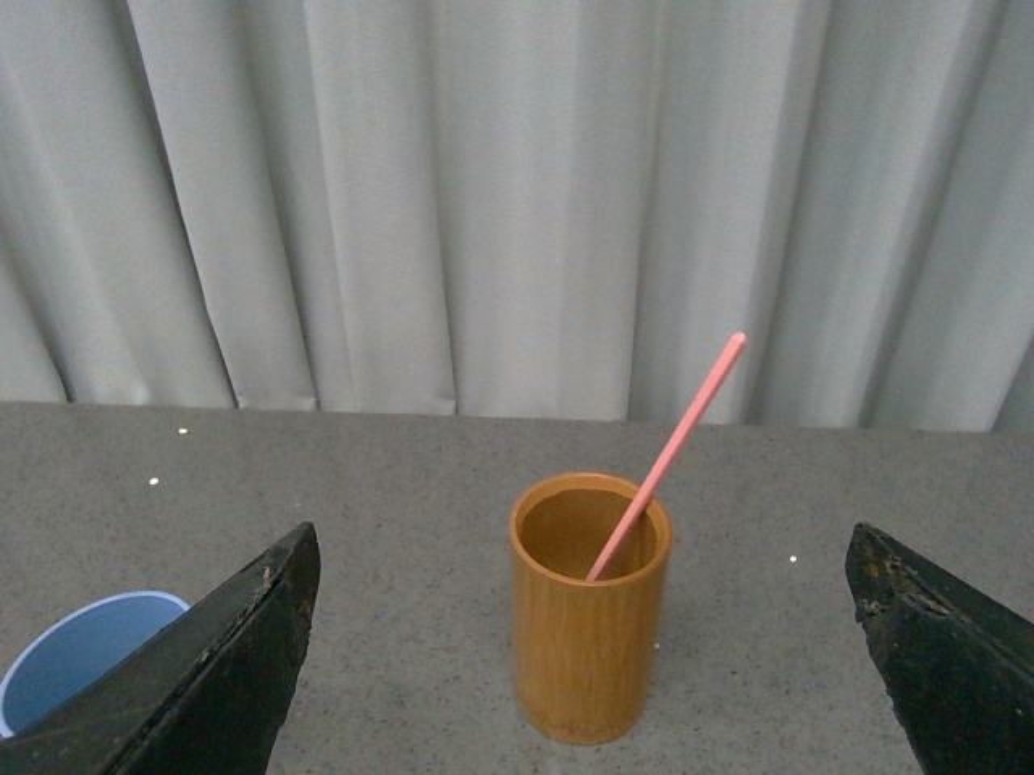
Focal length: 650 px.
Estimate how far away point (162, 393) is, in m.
0.66
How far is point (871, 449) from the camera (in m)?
0.59
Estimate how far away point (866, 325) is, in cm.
57.2
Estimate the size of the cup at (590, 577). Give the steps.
Actual size: about 14.7 cm
Opposite edges: (590, 473), (590, 743)
Apparent size = 743 - 473 = 270 px
